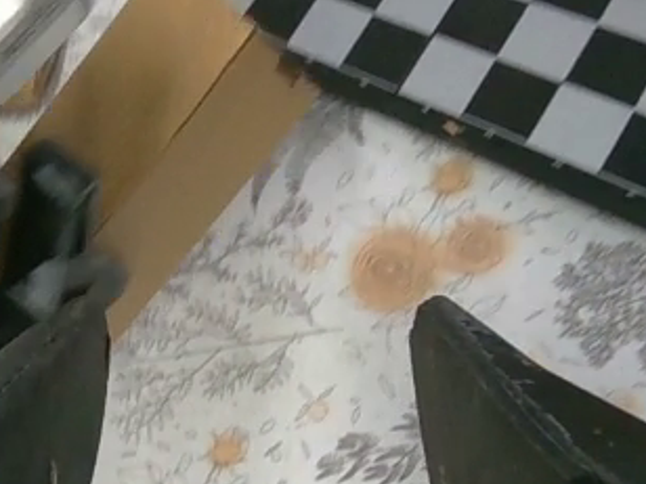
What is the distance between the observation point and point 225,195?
363 mm

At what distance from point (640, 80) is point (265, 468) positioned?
0.253 m

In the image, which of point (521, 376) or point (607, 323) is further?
point (607, 323)

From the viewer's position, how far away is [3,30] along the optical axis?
0.657ft

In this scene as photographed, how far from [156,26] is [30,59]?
110 millimetres

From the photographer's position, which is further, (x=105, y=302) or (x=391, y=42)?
(x=391, y=42)

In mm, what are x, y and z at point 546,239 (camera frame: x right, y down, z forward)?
(104, -1, 436)

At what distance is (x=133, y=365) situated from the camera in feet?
1.541

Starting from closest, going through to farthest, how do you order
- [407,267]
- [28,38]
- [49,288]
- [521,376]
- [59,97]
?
[521,376]
[28,38]
[49,288]
[59,97]
[407,267]

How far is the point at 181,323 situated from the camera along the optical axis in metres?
0.472

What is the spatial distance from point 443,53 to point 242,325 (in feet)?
0.565

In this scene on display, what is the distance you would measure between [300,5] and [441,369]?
403 millimetres

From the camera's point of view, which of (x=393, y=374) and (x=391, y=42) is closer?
(x=393, y=374)

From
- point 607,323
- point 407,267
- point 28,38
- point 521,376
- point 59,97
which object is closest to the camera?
point 521,376

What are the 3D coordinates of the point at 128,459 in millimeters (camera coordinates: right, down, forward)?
(-97, 109, 451)

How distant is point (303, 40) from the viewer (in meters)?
0.490

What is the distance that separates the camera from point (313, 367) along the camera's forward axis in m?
0.444

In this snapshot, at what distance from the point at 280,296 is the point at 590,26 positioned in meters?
0.202

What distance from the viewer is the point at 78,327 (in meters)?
0.129

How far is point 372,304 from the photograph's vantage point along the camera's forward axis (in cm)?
44.7

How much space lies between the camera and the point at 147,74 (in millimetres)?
318

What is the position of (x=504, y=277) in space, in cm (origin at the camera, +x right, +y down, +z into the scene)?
(8.5, 1.6, 43.5)

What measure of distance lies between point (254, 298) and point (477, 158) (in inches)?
5.22
